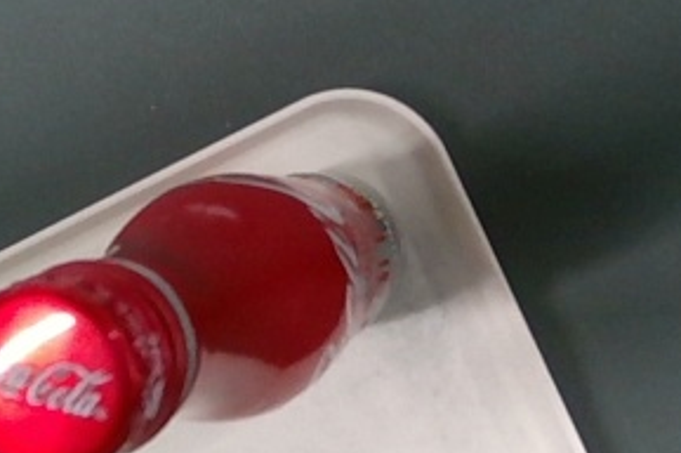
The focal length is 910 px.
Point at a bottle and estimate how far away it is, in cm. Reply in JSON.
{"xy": [227, 296], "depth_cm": 16.3}
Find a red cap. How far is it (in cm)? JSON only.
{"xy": [74, 362], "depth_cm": 12.2}
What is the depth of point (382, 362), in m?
0.295
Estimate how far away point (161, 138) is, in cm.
30.5
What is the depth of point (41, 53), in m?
0.309
